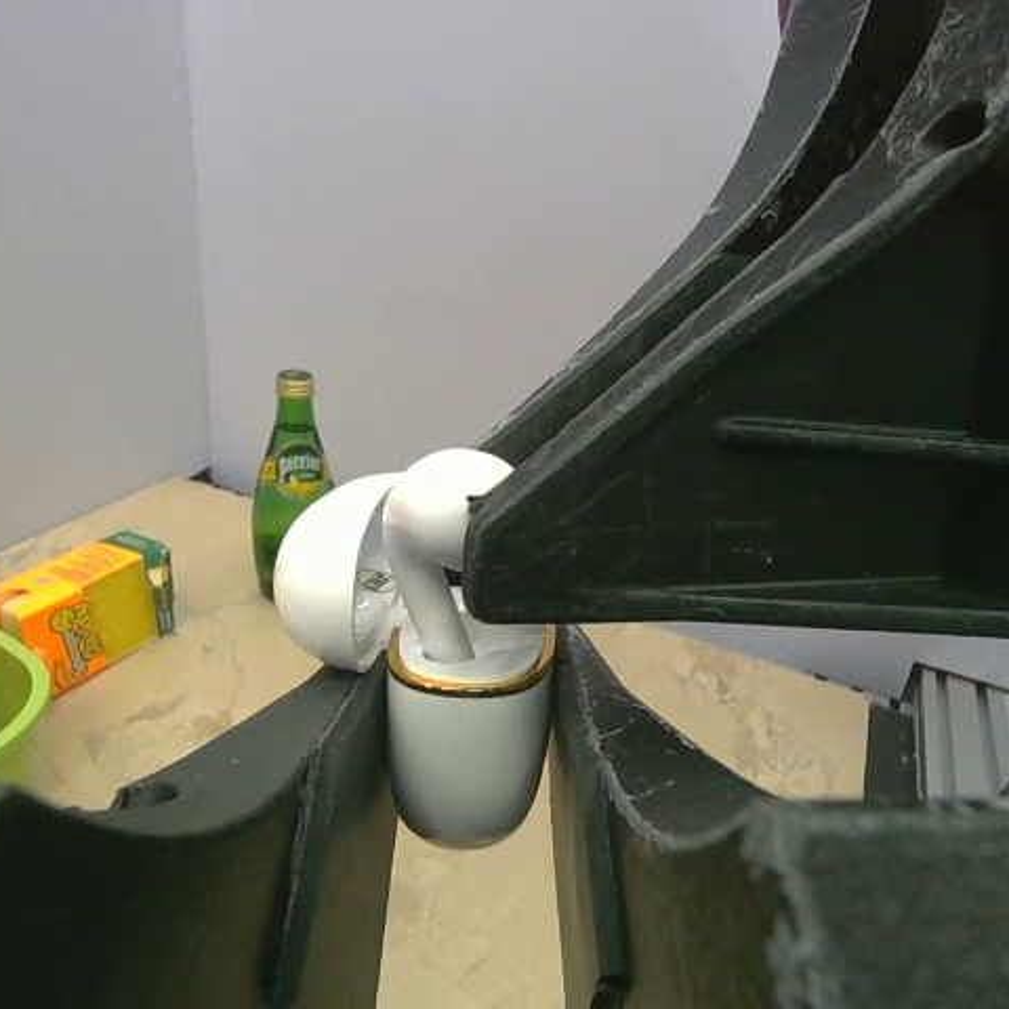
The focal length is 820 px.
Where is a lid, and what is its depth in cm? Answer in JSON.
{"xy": [337, 600], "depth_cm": 10.2}
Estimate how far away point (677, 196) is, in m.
0.610
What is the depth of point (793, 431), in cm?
10.3
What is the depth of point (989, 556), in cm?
11.4
